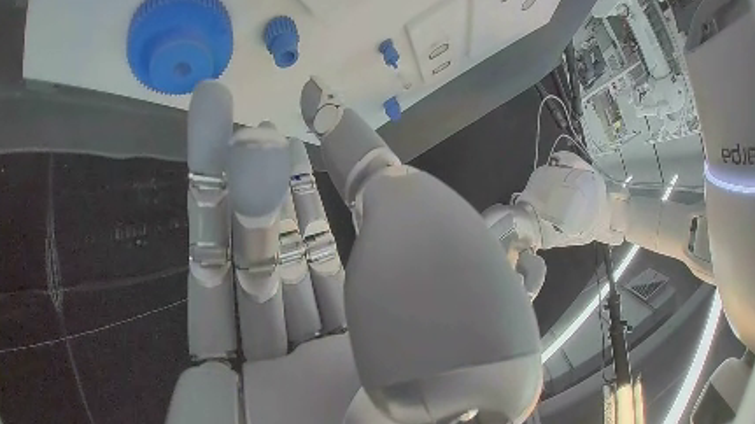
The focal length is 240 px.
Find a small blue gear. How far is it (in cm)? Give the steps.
Position in the image: (281, 41)
Edge pixels: (281, 16), (281, 67)
Size in the image = 67 − 16 = 51 px
True size ≈ 2.7 cm
Depth = focal length × true size / size in the image = 240 × 2.7 / 51 = 12.7 cm
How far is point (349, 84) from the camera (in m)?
0.239
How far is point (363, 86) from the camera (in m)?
0.253
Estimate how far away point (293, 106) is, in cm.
22.6
